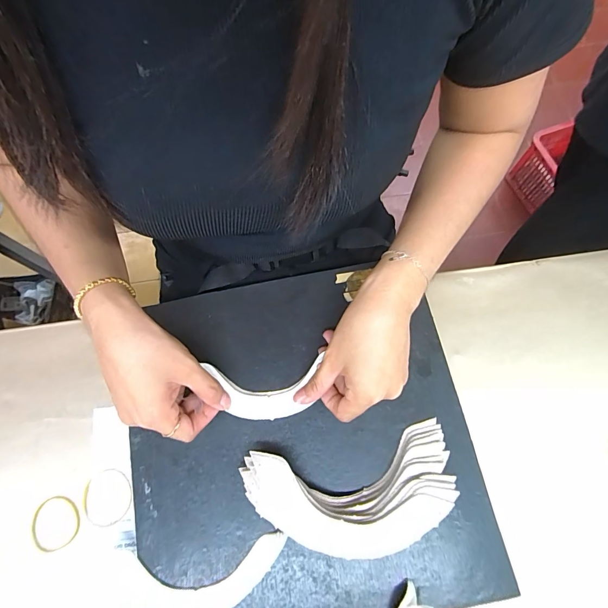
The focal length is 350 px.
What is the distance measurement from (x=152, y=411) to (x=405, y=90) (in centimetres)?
27.5

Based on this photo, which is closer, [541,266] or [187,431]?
[187,431]

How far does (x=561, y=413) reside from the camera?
35.0cm

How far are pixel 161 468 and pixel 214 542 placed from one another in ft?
0.253

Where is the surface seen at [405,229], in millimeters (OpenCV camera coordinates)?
(87, -64, 302)

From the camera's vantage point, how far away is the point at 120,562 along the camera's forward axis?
1.023ft

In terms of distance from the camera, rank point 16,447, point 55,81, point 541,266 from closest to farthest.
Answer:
point 55,81
point 16,447
point 541,266

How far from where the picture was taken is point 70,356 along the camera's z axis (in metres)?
0.376

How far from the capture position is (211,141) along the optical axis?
0.204m

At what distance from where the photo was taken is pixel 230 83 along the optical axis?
17.5cm

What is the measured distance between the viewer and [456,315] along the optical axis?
1.240ft

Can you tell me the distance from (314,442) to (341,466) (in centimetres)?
3.1

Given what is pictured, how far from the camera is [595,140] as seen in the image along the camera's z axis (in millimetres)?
498

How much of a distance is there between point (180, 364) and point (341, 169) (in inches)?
7.49

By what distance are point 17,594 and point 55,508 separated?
0.072 metres

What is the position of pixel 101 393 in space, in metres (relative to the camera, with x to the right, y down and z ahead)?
(-0.208, 0.092, 0.361)

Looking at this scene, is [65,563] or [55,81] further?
[65,563]

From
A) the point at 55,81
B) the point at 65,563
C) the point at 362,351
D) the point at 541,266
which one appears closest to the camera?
the point at 55,81

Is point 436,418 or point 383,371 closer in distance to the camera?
point 383,371

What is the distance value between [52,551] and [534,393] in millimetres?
479

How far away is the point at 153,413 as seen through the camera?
26.7 cm

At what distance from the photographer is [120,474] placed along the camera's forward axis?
33.4 centimetres

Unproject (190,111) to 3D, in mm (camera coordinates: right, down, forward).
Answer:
(-61, -104, 190)
